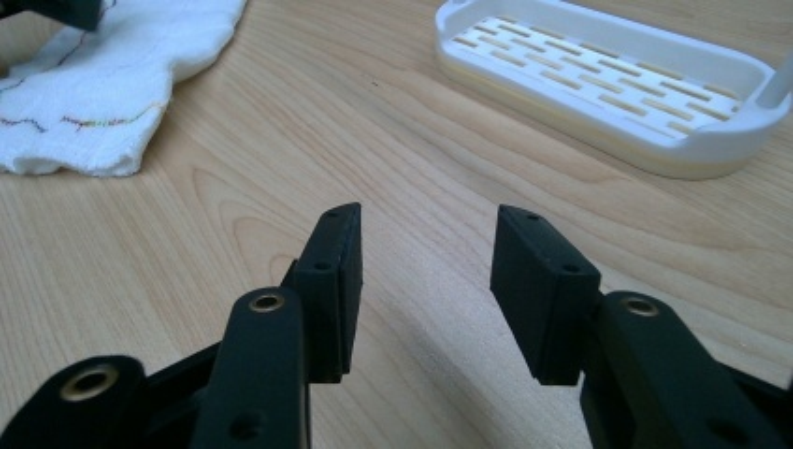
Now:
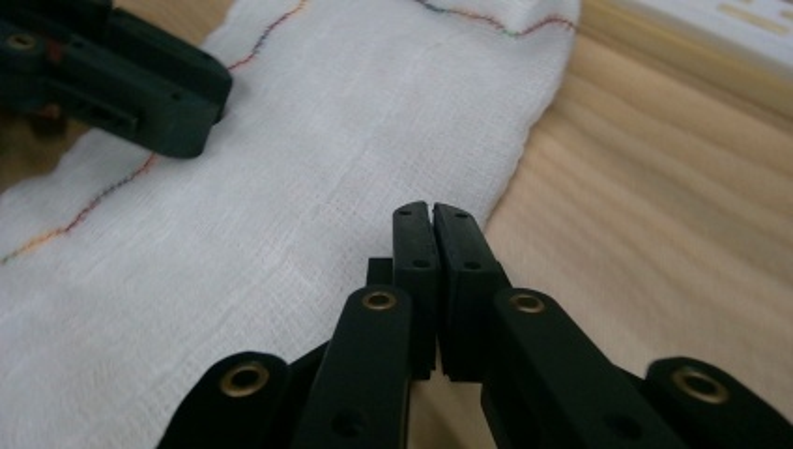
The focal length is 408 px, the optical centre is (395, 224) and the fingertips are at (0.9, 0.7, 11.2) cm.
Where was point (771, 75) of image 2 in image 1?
[569, 115]
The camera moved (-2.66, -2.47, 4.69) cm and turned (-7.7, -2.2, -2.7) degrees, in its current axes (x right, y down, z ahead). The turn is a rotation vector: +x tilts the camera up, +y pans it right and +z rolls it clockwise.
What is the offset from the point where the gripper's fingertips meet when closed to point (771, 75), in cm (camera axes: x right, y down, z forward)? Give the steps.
Match in image 1: (569, 115)
Lens distortion: small
With the camera's turn undone = (569, 115) rotated by (7.7, 2.2, 2.7) degrees = (603, 61)
Shift in x = 603 - 771 = -168 px
Pixels from centre = 603 - 395 = 208 px
Depth = (focal length · move right - pixels from centre · move ahead) / shift = (408 · (-2.66) - 208 · 4.69) / (-168) = (-1085.28 - 975.52) / (-168) = -2060.8 / (-168) = 12.3 cm
Right of the camera = (x - centre x) · depth / focal length = (771 - 395) · 12.3 / 408 = 11.3 cm
Down from the camera = (y - centre y) · depth / focal length = (75 - 224) · 12.3 / 408 = -4.5 cm
From the fingertips = (right, down, depth) - fingertips = (11.3, -4.5, 12.3) - (0.9, 0.7, 11.2) = (10.4, -5.2, 1.1) cm
Between the fingers? no
